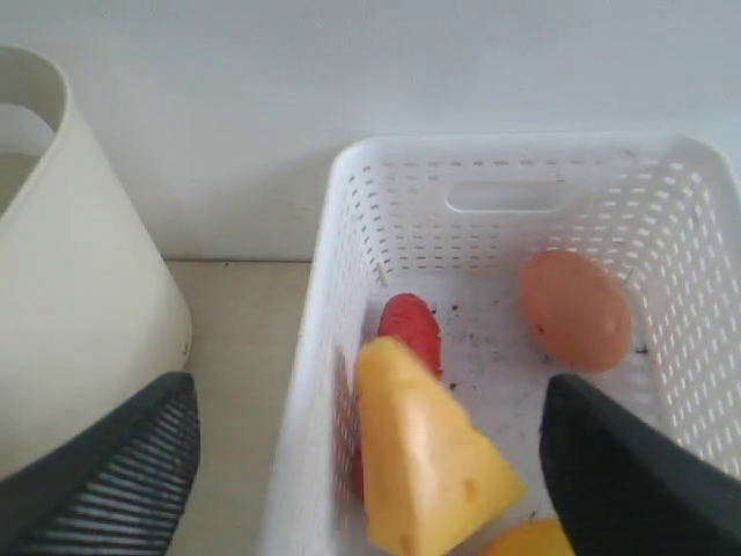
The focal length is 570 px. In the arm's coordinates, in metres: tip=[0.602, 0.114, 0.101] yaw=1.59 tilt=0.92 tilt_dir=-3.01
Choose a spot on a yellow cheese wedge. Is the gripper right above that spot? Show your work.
Yellow cheese wedge: pixel (428, 452)
Where the gripper would land: (401, 480)
Error right in the picture ~ 0.009 m
Error up in the picture ~ 0.009 m
Picture right, in the arm's axes = (cos(yaw), sin(yaw)) = (cos(1.59), sin(1.59)) = (-0.019, 1.000)
Picture up, in the arm's axes = (-sin(yaw), cos(yaw)) = (-1.000, -0.019)
Move = error right * picture right + error up * picture up = 0.009 * (-0.019, 1.000) + 0.009 * (-1.000, -0.019) = (-0.009, 0.009) m
Goal = tip + move = (0.602, 0.114) + (-0.009, 0.009) = (0.593, 0.123) m
Length of the move = sqrt((-0.009)**2 + 0.009**2) = 0.013 m
Lined up (within 0.02 m)? 0.013 < 0.02, so yes
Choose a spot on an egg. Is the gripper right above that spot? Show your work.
Egg: pixel (574, 309)
Where the gripper would land: (401, 480)
Error right in the picture ~ 0.072 m
Error up in the picture ~ 0.073 m
Picture right, in the arm's axes = (cos(yaw), sin(yaw)) = (cos(1.59), sin(1.59)) = (-0.019, 1.000)
Picture up, in the arm's axes = (-sin(yaw), cos(yaw)) = (-1.000, -0.019)
Move = error right * picture right + error up * picture up = 0.072 * (-0.019, 1.000) + 0.073 * (-1.000, -0.019) = (-0.074, 0.071) m
Goal = tip + move = (0.602, 0.114) + (-0.074, 0.071) = (0.528, 0.185) m
Length of the move = sqrt((-0.074)**2 + 0.071**2) = 0.103 m
Lined up (within 0.02 m)? 0.103 >= 0.02, so no
